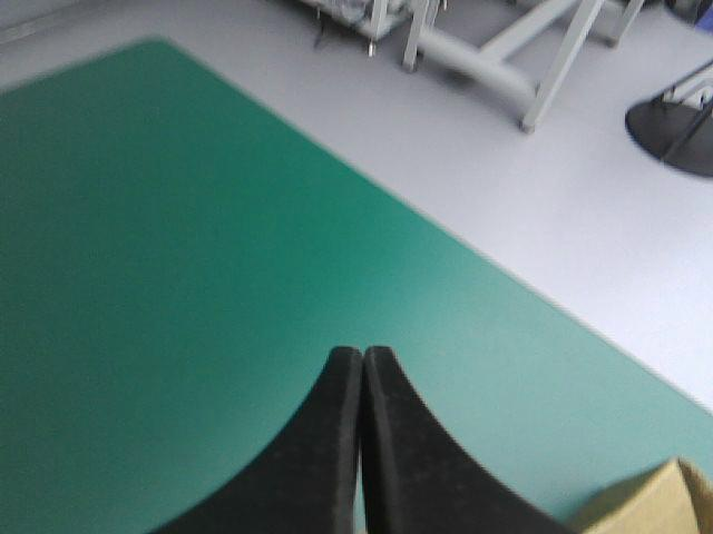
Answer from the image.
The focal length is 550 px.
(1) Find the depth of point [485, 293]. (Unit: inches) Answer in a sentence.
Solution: Point [485, 293] has a depth from the camera of 24.9 in.
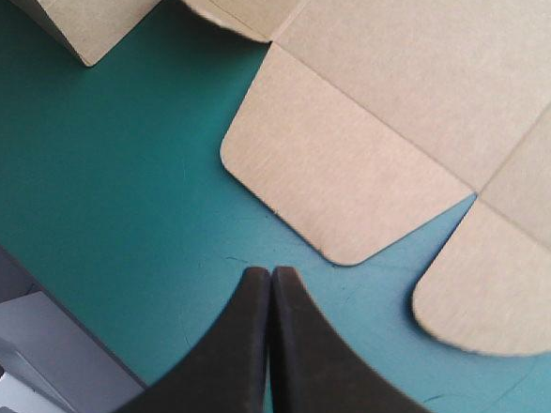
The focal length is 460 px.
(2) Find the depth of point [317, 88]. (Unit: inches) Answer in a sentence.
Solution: Point [317, 88] has a depth from the camera of 13.0 in.
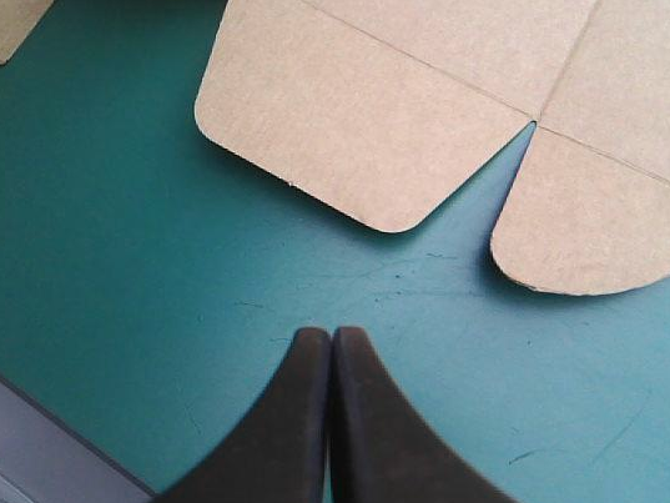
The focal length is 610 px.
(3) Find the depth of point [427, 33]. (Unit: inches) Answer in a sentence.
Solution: Point [427, 33] has a depth from the camera of 12.9 in.
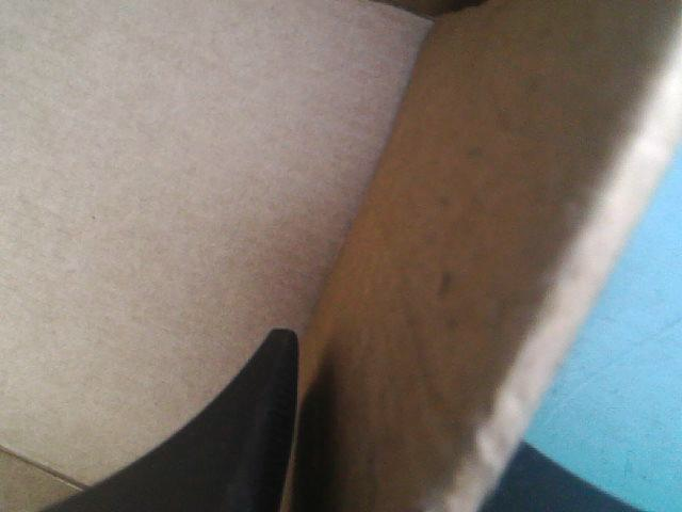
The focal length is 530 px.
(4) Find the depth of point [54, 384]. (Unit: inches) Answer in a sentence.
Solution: Point [54, 384] has a depth from the camera of 6.8 in.
